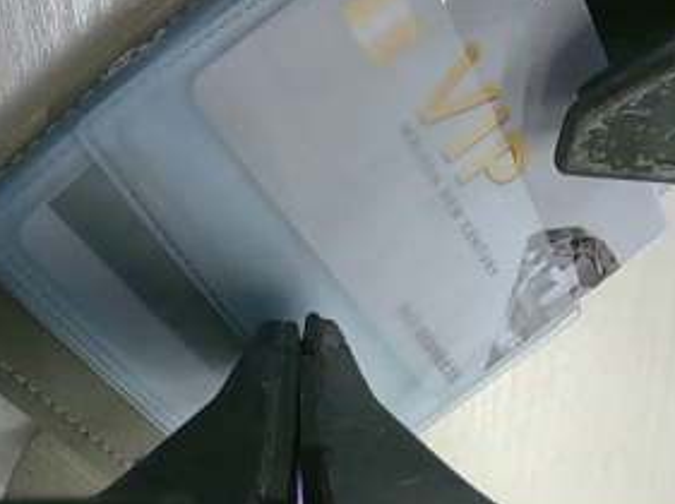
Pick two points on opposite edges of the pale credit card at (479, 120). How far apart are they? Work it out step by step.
Real size: about 5.6 cm
Edges: (312, 246), (592, 36)
Apparent size = sqrt((592 - 312)^2 + (246 - 36)^2) = 350 px
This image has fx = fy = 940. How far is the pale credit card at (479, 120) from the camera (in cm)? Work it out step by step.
Depth = focal length * real size / apparent size = 940 * 5.6 / 350 = 15.0 cm
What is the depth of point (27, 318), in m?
0.130
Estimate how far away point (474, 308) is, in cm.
16.7
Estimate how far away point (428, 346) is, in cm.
16.7
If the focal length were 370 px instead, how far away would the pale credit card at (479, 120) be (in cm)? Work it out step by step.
Depth = focal length * real size / apparent size = 370 * 5.6 / 350 = 5.9 cm
